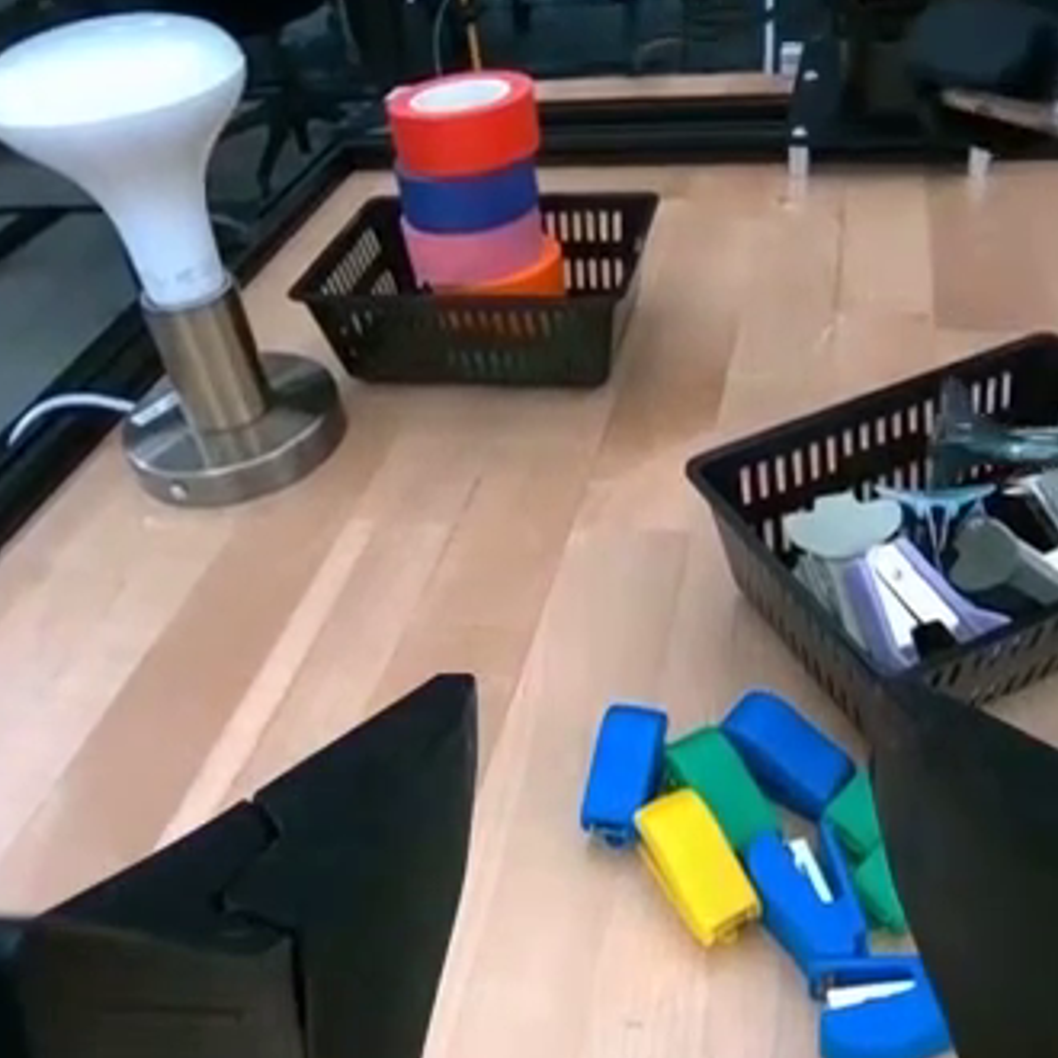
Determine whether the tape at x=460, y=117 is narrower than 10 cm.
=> Yes.
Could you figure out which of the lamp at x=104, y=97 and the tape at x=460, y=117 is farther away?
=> The tape.
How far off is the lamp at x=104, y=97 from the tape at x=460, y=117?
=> 13.4 cm.
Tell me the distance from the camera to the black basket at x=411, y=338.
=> 47.9 cm.
